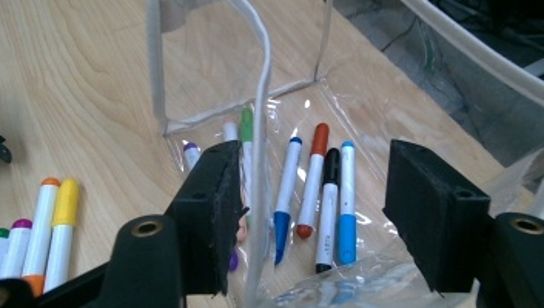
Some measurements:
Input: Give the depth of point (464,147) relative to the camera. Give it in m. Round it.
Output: Roughly 0.40 meters
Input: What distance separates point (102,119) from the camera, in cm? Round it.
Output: Roughly 37 centimeters
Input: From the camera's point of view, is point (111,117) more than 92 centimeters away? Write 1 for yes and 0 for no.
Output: 0
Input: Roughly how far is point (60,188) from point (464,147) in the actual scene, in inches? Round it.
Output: Roughly 17 inches
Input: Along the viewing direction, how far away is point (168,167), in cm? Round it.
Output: Roughly 35 centimeters
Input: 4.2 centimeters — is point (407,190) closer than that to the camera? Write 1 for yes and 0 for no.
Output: 0
